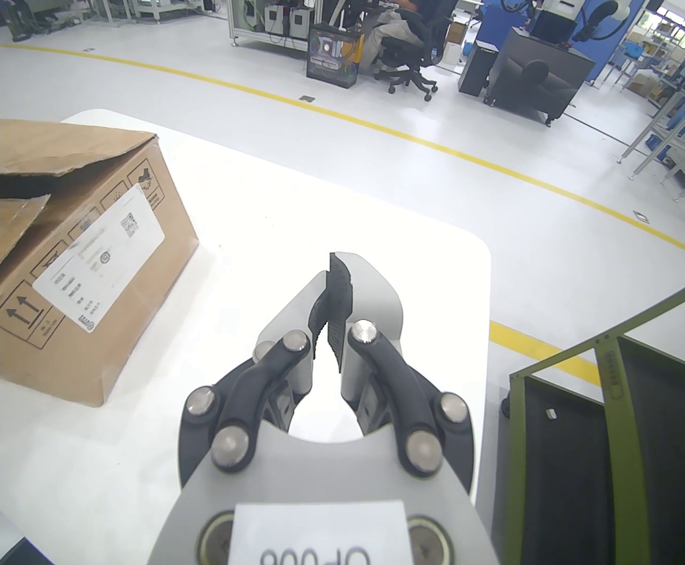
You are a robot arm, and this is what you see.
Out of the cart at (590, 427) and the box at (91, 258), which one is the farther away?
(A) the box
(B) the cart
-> B
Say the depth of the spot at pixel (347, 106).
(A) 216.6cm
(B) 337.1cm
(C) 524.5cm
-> A
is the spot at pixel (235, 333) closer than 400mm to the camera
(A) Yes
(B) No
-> A
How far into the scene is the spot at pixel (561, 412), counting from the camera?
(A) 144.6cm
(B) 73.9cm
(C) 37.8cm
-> B
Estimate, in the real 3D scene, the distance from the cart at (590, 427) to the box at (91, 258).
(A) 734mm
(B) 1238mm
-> B
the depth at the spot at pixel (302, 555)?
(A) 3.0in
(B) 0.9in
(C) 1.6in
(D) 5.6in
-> C
